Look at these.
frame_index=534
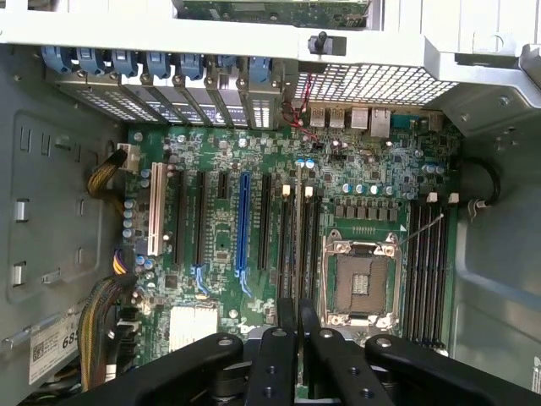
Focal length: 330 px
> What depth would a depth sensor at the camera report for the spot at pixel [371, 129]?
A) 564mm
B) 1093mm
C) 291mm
C
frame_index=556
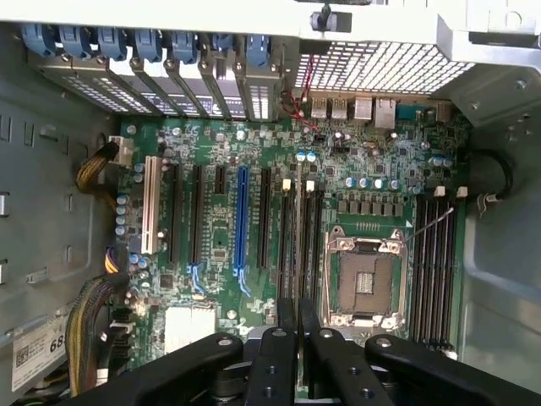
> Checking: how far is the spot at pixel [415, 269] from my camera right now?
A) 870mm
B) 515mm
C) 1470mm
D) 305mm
D
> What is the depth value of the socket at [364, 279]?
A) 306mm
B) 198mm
A
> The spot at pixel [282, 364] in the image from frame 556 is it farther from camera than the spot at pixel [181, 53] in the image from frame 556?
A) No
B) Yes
A
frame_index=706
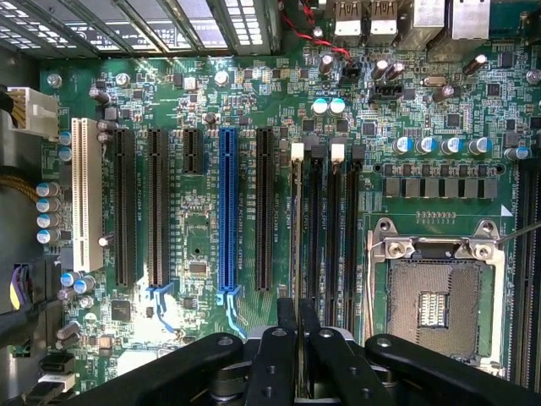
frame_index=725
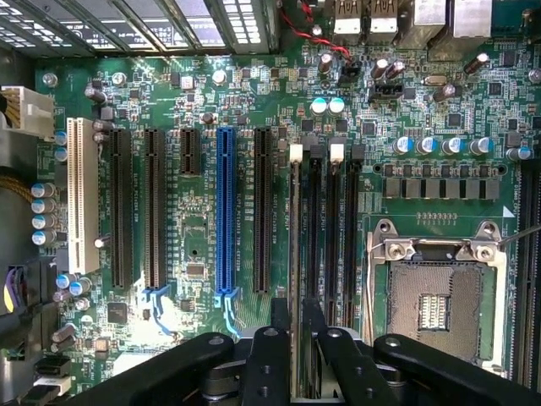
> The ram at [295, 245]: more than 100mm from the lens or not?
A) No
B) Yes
B
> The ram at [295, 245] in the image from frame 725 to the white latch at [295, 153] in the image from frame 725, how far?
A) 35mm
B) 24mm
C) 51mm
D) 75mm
C
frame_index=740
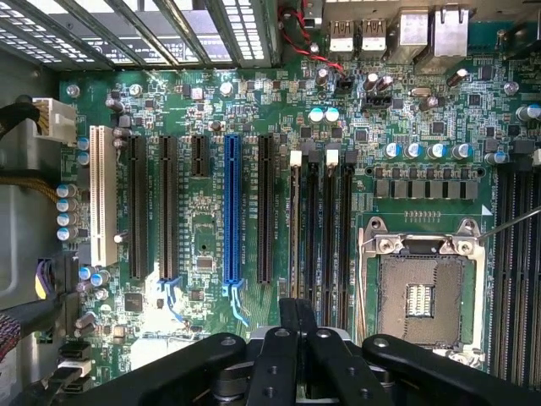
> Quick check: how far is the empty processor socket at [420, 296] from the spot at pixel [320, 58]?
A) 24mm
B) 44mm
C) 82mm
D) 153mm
D
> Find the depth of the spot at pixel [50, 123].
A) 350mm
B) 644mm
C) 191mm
C
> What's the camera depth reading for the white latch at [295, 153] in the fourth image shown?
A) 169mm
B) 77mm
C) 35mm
A
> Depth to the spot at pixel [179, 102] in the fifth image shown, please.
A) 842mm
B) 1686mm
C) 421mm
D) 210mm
D
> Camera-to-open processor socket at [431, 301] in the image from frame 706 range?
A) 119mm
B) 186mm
B
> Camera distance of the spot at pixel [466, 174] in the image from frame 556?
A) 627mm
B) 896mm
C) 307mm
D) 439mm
C
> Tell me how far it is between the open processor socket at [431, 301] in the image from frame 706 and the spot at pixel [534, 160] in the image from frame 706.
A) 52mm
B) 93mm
B
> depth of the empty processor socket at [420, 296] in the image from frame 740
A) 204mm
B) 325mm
A
